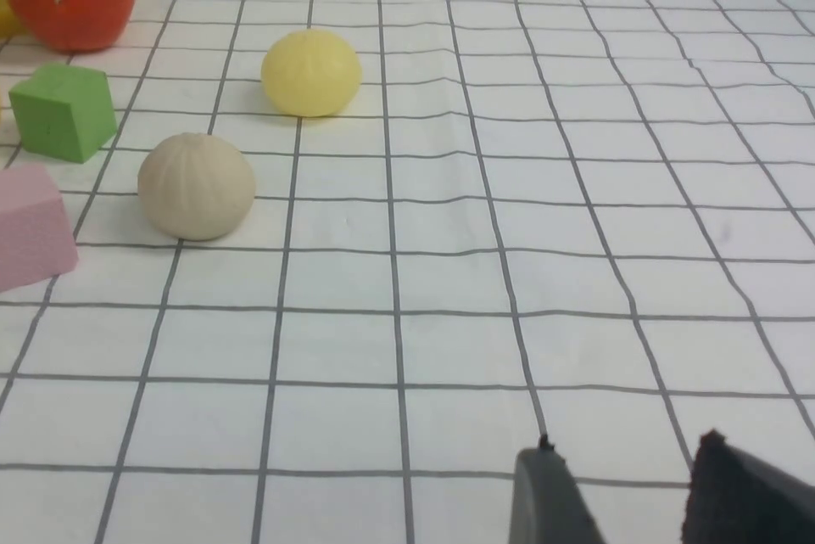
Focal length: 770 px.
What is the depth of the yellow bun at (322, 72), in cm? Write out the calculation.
True span ≈ 5.4 cm
Endpoints: (261, 72), (361, 72)
Apparent span = 361 − 261 = 100 px
Depth = focal length × true span / apparent span = 770 × 5.4 / 100 = 41.6 cm
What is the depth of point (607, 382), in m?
0.288
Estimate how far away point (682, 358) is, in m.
0.298
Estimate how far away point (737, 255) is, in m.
0.345
